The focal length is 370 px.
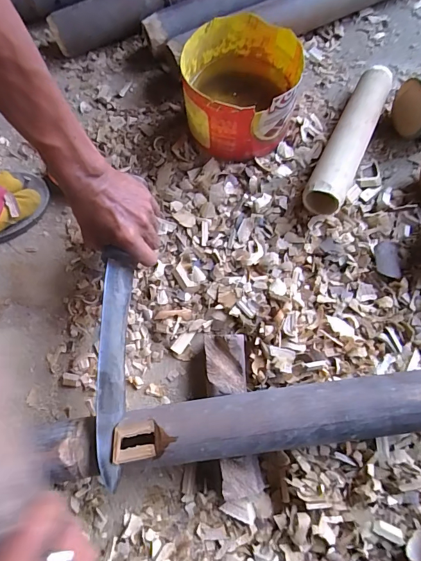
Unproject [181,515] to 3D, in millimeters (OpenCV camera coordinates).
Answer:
(-30, 248, 394)

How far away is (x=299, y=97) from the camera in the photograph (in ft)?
1.739

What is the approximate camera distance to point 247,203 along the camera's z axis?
48.2cm

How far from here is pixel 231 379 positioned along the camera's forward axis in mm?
407

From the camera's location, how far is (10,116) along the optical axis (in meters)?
0.298

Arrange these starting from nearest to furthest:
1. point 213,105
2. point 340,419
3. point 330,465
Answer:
point 340,419 < point 330,465 < point 213,105

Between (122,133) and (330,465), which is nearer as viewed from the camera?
(330,465)

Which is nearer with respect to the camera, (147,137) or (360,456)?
(360,456)

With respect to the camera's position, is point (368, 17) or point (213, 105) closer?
point (213, 105)

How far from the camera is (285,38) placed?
0.454m

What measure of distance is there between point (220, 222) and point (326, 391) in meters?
0.240

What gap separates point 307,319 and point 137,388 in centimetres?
21.2

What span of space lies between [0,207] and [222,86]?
33.6 centimetres

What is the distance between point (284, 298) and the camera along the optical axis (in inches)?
17.38

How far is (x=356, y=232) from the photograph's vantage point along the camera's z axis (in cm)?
46.4

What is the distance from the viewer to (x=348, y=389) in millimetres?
357

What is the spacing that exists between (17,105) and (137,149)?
24.3cm

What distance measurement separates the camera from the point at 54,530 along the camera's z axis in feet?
0.861

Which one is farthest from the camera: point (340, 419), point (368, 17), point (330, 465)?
point (368, 17)

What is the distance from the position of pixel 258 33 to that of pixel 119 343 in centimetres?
41.8

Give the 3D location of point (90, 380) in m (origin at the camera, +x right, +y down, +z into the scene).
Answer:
(-0.140, 0.116, 0.436)

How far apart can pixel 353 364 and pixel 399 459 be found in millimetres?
107

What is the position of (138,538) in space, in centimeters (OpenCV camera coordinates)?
(-7.5, 26.6, 38.7)
